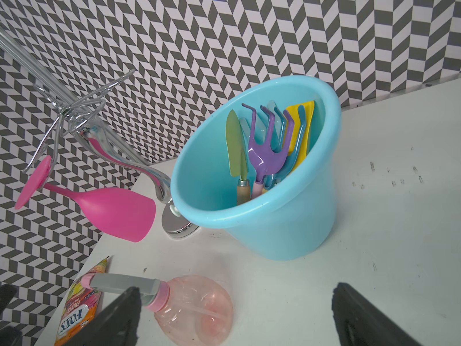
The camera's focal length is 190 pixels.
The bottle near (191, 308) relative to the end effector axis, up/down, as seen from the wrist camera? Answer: Around 168 mm down, I think.
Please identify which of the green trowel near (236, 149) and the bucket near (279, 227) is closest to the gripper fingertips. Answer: I'd say the bucket.
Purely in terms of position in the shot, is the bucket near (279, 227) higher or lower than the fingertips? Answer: The bucket near (279, 227) is higher in the shot.
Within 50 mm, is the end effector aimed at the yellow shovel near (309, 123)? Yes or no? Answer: No.
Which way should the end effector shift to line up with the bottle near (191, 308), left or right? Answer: Left, I think.
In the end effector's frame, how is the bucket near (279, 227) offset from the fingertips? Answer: Shift 53 mm right, 46 mm down and 102 mm forward.
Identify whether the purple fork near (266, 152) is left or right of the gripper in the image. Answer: I'd say right.
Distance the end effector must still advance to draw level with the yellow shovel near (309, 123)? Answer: About 171 mm.
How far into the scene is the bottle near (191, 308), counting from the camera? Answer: The bottle near (191, 308) sits about 255 mm away.
